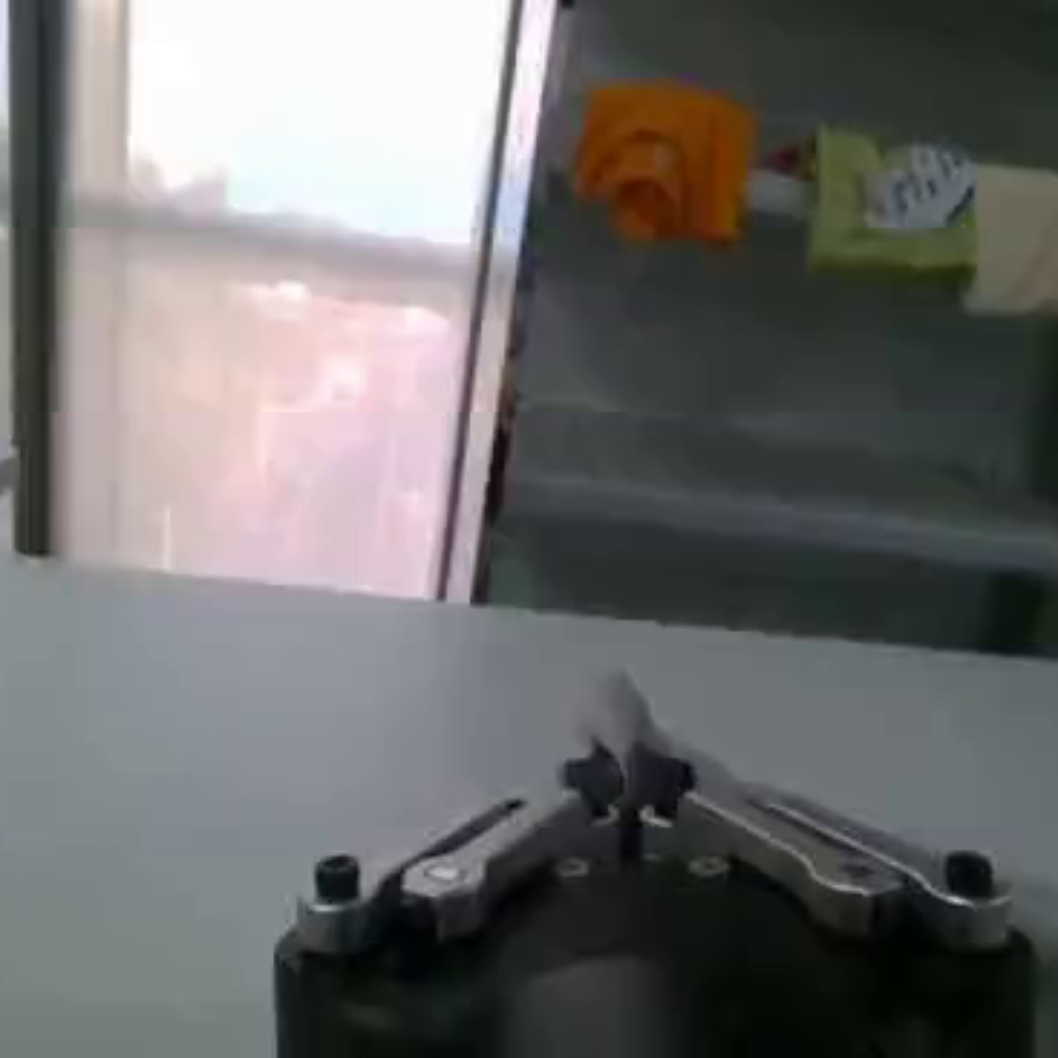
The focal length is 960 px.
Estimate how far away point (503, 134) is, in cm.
146.1
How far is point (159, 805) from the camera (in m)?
0.32
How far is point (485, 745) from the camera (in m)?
0.39
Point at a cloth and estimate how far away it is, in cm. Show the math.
Pixel: (667, 139)
Edges: (580, 150), (745, 177)
Span in the image = sqrt((745 - 580)**2 + (177 - 150)**2) = 167 px
True span ~ 17.4 cm
Depth = focal length * true span / span in the image = 960 * 17.4 / 167 = 100.0 cm
